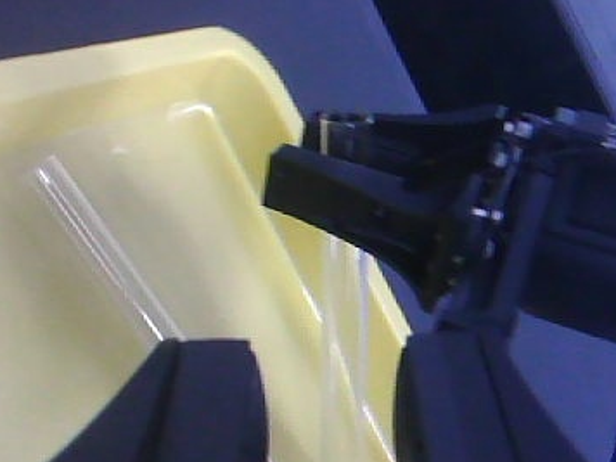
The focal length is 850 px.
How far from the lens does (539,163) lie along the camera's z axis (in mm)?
263

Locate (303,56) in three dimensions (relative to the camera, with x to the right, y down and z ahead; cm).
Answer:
(-0.3, -10.8, 52.1)

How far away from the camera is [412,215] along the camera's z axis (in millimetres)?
271

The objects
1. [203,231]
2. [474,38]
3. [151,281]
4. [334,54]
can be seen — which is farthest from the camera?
[474,38]

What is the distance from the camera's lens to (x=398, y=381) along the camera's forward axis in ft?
0.388

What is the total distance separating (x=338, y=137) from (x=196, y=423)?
21.6 cm

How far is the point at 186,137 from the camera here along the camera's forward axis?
1.327 ft

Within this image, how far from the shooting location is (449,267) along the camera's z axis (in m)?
0.262

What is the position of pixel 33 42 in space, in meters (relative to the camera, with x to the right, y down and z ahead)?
(-0.115, -0.079, 0.359)

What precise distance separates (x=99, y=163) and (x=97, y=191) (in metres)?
0.013

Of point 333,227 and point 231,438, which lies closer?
point 231,438

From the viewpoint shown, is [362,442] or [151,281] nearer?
[151,281]

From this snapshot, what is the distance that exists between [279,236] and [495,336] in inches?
12.26

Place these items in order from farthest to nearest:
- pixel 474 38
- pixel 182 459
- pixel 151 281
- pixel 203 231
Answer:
1. pixel 474 38
2. pixel 203 231
3. pixel 151 281
4. pixel 182 459

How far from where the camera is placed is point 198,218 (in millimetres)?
391

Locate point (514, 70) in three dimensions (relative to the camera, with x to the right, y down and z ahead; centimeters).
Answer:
(25.9, -20.2, 105.3)

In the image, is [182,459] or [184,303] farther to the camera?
[184,303]

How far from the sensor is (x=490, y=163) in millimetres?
268

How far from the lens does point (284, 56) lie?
0.504 metres

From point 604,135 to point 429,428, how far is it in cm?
19.7

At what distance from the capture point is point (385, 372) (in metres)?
0.423

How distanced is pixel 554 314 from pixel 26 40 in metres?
0.238

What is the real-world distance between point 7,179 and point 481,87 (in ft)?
2.774
